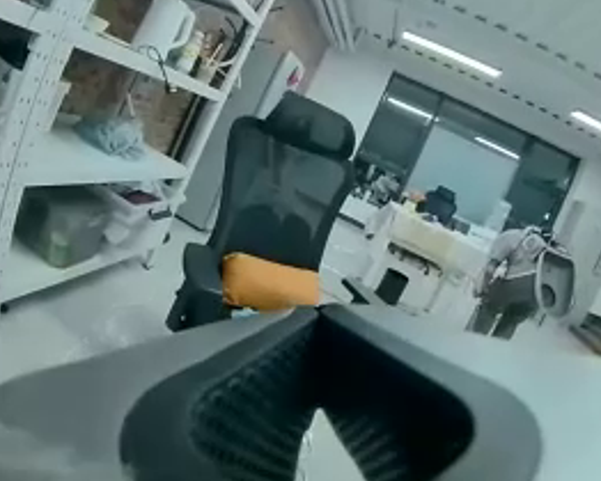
Prompt: i need the depth for pixel column 404, row 65
A) 9.1 m B) 4.2 m
Response: B)

Prompt: How far away does pixel column 423, row 69 sit from the point where this was shot?
A) 4.1 m B) 2.5 m
Response: A)

Prompt: Depth estimate for pixel column 595, row 65, please.
A) 3.4 m B) 2.4 m
Response: B)

Prompt: What is the distance between the camera and pixel column 459, row 264?
A) 1.4 m B) 2.4 m
Response: B)

Prompt: If I'm looking through this camera, how far away is pixel column 560, row 177?
A) 1.9 m B) 4.1 m
Response: B)

